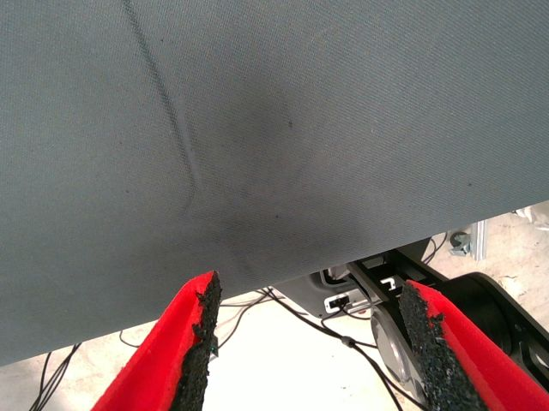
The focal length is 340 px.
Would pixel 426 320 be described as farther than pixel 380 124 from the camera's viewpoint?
No

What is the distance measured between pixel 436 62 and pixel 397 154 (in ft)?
0.147

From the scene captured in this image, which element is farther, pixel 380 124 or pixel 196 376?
pixel 380 124

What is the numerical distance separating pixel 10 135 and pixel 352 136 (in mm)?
145

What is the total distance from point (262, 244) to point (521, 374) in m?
0.126

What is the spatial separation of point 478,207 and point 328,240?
0.300ft

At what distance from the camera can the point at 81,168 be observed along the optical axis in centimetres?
14.3

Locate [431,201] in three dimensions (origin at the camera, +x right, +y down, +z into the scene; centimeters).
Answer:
(8.4, -0.4, 18.4)

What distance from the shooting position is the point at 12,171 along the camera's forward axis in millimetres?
138

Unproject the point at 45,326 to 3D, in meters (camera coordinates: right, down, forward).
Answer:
(-0.123, 0.062, 0.172)

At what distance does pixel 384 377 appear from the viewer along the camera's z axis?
554mm

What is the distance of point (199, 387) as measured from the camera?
0.073 metres

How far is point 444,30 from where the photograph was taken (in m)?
0.146

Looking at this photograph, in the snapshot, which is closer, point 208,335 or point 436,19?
point 208,335

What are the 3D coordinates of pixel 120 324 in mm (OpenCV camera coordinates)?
(-87, 63, 180)

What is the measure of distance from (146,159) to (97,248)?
0.052 m

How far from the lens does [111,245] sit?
160 mm

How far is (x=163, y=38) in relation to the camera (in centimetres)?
12.7

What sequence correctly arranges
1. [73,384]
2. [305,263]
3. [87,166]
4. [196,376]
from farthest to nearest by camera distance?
[73,384] → [305,263] → [87,166] → [196,376]

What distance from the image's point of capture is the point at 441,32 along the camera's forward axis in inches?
5.74

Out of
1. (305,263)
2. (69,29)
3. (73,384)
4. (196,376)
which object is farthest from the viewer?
(73,384)

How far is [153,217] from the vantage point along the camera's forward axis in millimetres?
158
